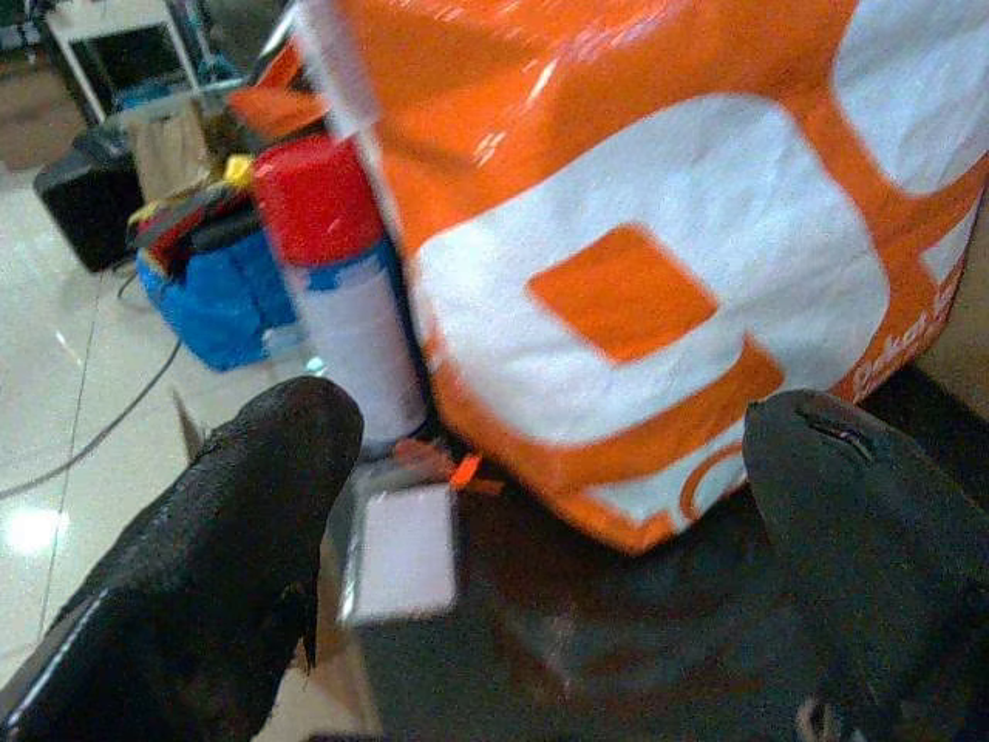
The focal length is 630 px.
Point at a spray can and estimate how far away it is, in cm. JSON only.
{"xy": [314, 194], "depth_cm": 31.3}
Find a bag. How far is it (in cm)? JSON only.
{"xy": [677, 212], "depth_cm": 23.8}
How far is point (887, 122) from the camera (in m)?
0.246
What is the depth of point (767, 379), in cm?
29.2
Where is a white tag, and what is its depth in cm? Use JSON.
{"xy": [399, 575], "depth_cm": 34.0}
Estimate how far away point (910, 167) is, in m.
0.263
